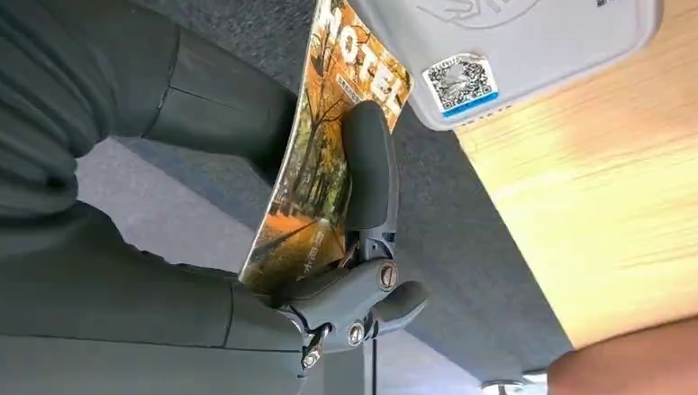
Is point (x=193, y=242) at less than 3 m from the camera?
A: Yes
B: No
A
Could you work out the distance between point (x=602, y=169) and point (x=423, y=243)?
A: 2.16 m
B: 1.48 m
B
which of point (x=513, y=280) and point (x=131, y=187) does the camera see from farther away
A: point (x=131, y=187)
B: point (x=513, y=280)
B
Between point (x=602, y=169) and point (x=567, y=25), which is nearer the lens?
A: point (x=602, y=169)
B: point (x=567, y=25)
B
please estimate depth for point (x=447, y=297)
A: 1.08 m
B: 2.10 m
B
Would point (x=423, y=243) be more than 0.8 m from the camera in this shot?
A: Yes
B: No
A
